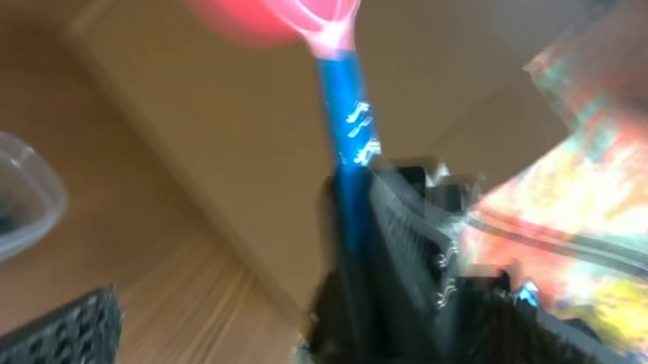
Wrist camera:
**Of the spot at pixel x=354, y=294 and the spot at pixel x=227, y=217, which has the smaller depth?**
The spot at pixel x=354, y=294.

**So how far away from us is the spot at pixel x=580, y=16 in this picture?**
713mm.

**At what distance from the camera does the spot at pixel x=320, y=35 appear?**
144mm.

